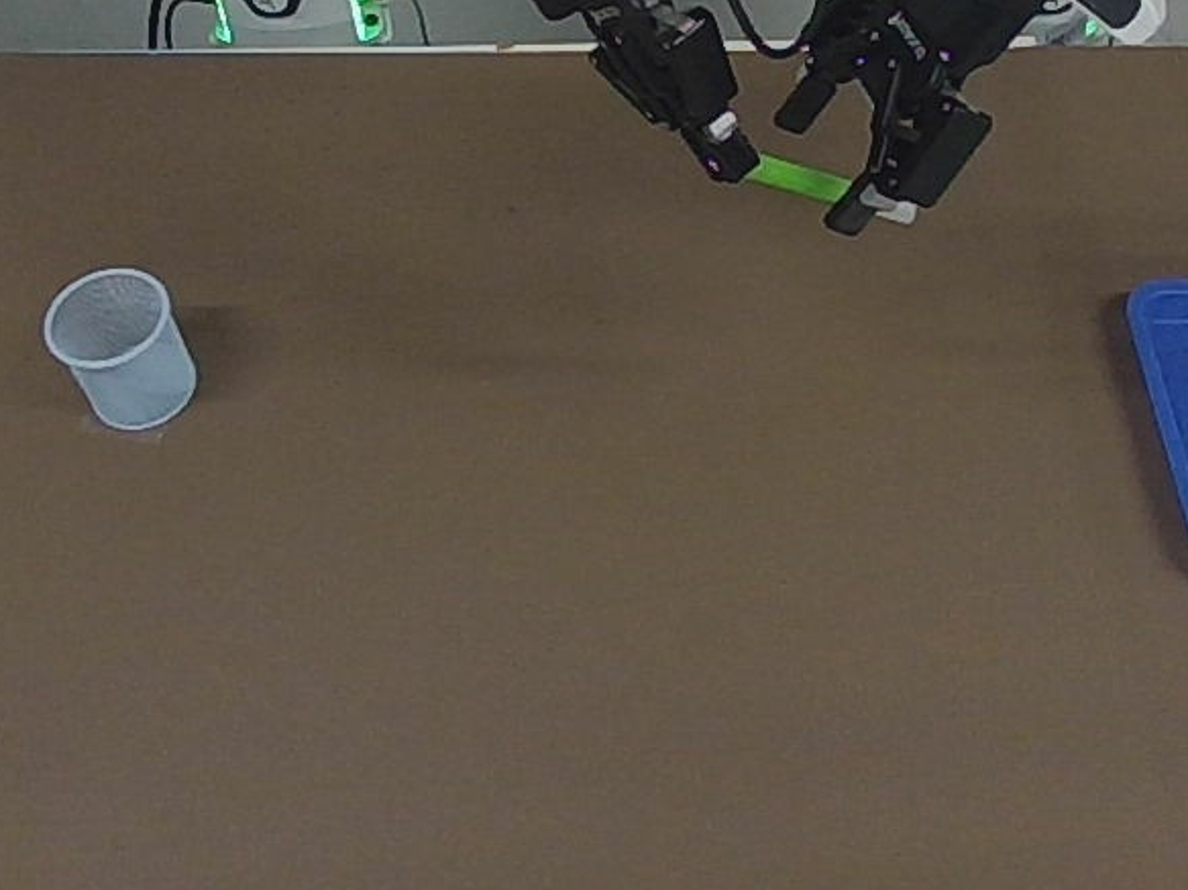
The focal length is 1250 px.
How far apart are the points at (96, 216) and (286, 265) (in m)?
0.183
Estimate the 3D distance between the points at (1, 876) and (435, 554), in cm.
33.7
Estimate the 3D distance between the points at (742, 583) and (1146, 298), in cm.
42.2
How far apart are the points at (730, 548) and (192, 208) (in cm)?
57.1
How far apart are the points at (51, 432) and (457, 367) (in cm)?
32.0
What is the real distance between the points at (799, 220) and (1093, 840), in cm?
54.3
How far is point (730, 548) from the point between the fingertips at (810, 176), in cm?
34.1
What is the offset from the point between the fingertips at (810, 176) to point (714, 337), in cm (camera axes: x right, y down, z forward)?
-4.5, 10.5, 32.6
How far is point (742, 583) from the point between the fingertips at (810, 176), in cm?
34.9
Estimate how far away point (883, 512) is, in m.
0.961
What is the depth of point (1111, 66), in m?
1.240
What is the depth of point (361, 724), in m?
0.861
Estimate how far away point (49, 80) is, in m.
1.206
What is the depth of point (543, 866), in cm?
80.9
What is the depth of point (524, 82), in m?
1.217
